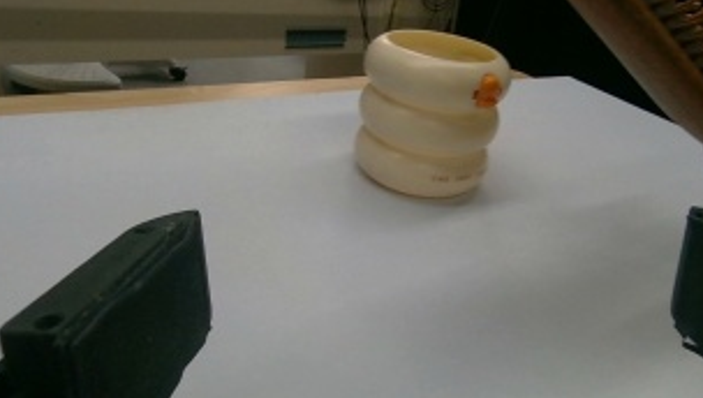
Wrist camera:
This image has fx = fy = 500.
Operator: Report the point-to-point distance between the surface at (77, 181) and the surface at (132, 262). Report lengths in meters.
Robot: 0.293m
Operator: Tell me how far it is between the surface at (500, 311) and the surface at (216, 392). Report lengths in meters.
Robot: 0.149m
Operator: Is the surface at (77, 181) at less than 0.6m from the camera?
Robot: yes
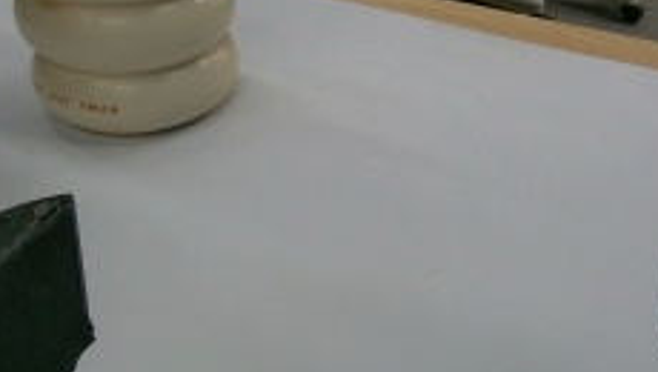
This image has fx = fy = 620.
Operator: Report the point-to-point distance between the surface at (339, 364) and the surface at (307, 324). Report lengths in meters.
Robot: 0.019m
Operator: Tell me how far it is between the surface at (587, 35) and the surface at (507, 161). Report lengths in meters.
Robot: 0.221m
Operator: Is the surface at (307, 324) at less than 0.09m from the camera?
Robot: no
